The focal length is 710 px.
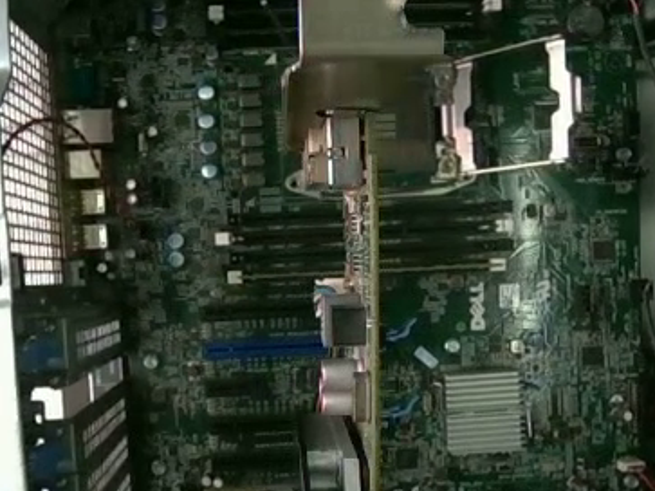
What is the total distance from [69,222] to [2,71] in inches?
4.66

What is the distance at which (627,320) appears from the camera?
0.401m

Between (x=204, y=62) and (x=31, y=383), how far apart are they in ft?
0.655

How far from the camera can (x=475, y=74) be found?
395 mm

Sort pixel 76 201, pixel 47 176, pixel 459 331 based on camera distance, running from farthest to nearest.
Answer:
pixel 459 331, pixel 76 201, pixel 47 176

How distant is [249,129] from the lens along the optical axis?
1.271ft

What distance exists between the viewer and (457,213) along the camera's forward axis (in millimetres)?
394

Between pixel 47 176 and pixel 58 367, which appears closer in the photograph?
pixel 58 367

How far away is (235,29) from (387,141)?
0.330 feet

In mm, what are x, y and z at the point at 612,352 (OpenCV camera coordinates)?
(159, 61, 400)

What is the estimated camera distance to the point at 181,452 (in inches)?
15.00

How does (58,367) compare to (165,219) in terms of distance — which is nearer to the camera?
(58,367)

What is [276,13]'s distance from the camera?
0.390m

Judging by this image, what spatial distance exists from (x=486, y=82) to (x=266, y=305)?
17.1 cm

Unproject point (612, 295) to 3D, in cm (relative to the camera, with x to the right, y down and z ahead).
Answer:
(15.9, 2.8, 40.1)

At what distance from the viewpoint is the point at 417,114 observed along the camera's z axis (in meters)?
0.394

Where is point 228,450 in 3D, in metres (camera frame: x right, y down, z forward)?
(-0.055, 0.113, 0.382)

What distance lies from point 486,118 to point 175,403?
0.231 m

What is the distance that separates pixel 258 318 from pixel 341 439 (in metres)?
0.243

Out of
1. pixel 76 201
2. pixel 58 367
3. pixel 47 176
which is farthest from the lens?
pixel 76 201

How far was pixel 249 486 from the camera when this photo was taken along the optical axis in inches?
14.91

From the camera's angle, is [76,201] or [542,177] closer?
[76,201]

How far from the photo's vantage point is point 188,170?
0.386 m
